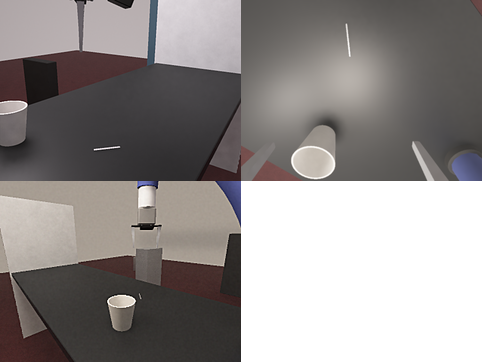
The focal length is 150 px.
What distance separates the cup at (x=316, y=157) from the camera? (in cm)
~34.6 cm
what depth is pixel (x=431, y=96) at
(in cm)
~33.4 cm
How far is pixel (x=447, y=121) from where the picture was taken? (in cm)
~35.7 cm
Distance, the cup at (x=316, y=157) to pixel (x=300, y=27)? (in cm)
~27.9 cm
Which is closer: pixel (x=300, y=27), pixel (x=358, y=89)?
pixel (x=300, y=27)
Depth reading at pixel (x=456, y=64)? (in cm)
~30.7 cm
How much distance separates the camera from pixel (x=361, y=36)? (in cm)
~28.7 cm
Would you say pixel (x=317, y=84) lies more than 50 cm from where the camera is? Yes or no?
no
